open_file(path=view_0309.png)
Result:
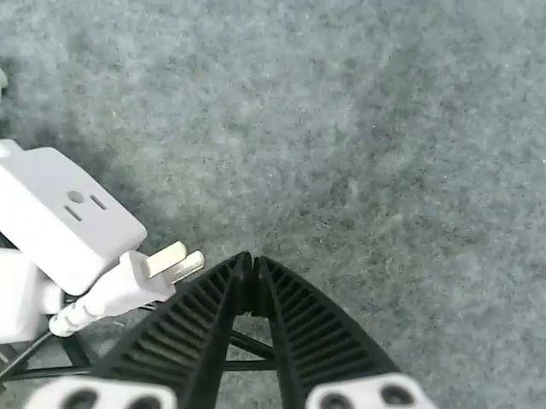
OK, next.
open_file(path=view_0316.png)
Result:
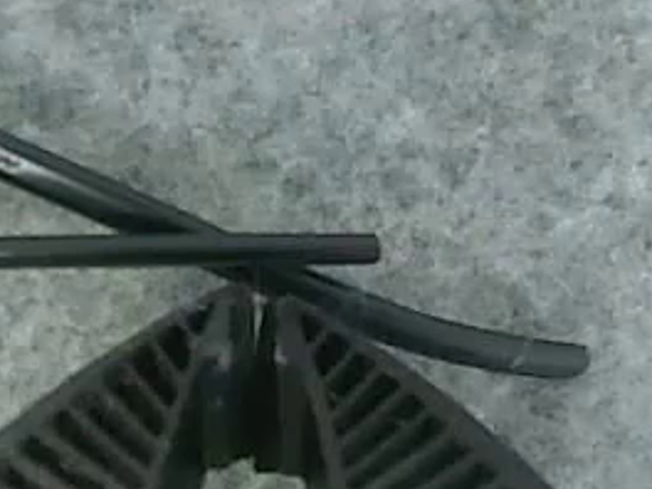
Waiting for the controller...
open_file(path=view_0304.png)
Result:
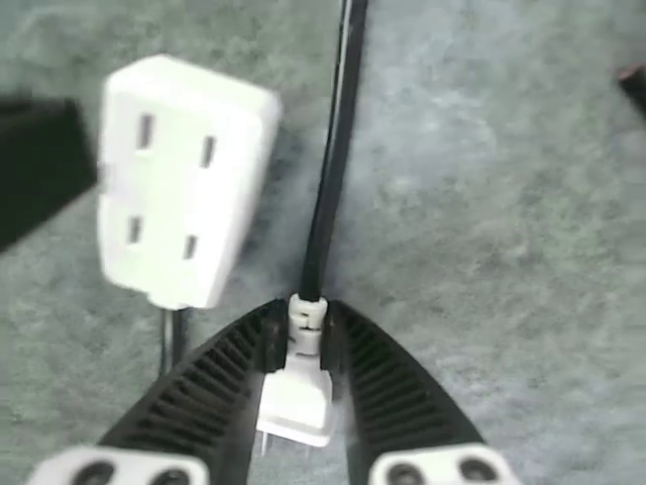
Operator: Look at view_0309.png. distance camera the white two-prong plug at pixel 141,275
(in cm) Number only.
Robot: 12.0
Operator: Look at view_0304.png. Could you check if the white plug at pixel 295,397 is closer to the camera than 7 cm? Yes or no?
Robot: no
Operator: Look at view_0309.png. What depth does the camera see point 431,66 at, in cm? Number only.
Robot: 16.0
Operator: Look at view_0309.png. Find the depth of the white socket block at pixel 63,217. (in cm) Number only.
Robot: 12.4
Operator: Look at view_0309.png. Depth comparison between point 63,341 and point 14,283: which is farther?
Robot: point 63,341
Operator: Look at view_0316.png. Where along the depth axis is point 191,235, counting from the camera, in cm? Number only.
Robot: 12.8
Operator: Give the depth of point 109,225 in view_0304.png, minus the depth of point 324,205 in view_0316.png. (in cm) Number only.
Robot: -4.2
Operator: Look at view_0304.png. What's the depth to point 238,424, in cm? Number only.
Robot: 8.6
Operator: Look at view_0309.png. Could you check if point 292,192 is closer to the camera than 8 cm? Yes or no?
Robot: no
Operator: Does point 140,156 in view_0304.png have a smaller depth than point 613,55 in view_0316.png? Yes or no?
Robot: yes
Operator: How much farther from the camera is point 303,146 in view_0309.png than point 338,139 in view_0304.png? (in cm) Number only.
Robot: 5.1
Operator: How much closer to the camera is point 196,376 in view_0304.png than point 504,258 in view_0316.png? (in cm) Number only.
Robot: 4.7
